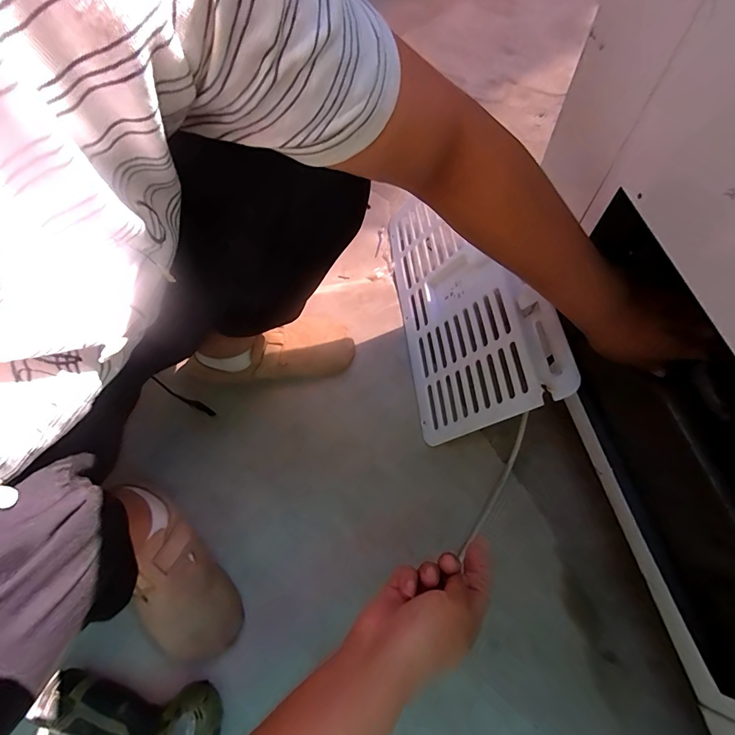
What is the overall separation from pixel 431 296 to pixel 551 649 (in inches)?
19.01

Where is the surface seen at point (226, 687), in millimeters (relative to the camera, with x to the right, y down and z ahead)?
(-163, 370, 473)

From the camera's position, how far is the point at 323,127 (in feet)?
0.722

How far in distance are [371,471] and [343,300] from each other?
293 mm

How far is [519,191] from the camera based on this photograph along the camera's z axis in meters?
0.321

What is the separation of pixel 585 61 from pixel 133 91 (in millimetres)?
379

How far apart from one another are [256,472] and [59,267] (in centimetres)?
44.7

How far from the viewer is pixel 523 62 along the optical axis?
1.015m

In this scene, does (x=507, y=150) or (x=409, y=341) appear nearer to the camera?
(x=507, y=150)

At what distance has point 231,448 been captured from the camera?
59.7cm

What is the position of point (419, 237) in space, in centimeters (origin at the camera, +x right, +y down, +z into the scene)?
(8.6, -21.7, 68.3)

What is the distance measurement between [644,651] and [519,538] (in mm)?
166

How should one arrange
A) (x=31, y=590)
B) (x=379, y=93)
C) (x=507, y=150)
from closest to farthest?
(x=31, y=590)
(x=379, y=93)
(x=507, y=150)

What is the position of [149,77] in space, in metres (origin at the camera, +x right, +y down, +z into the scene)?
(-0.085, -0.113, 0.159)

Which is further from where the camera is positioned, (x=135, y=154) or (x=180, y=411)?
(x=180, y=411)

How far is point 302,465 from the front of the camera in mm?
596

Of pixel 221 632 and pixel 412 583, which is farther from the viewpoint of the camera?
pixel 221 632

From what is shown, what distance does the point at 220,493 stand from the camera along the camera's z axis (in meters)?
0.575

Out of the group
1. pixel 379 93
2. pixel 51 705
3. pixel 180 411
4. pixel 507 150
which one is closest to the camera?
pixel 379 93

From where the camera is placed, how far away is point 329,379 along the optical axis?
64.2cm

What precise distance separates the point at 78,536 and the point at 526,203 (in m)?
0.377

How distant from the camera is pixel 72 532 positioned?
22.1 centimetres

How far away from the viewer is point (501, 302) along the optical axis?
525 millimetres
